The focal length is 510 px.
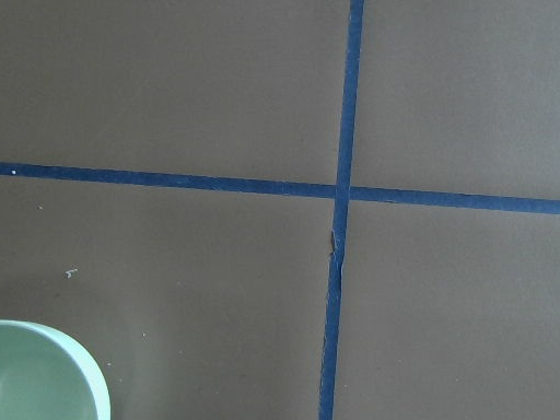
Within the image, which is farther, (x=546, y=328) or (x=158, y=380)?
(x=158, y=380)

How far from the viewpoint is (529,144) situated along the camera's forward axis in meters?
0.36

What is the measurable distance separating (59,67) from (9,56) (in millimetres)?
42

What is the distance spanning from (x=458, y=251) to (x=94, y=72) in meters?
0.31

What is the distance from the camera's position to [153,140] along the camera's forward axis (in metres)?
0.39

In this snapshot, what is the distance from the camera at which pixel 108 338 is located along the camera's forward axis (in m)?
0.39

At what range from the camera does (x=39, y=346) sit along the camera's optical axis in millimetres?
373

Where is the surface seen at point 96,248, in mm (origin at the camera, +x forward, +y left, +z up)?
(391, 138, -29)

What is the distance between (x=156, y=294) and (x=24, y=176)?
138 millimetres

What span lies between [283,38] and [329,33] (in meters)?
0.04

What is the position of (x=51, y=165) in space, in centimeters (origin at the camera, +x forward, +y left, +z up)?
(39.7, 17.4, 3.4)

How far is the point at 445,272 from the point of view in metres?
0.36

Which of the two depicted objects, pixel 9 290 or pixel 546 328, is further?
pixel 9 290

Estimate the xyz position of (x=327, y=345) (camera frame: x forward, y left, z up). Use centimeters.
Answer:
(36.9, -3.5, -9.8)

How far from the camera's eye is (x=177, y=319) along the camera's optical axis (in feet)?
1.25

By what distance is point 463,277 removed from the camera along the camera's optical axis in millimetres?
360

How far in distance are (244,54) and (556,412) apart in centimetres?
34.5

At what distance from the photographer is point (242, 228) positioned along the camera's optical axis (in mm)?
379

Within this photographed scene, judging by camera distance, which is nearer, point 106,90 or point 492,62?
point 492,62

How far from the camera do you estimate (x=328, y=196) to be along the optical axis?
373 millimetres

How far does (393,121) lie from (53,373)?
0.31 metres
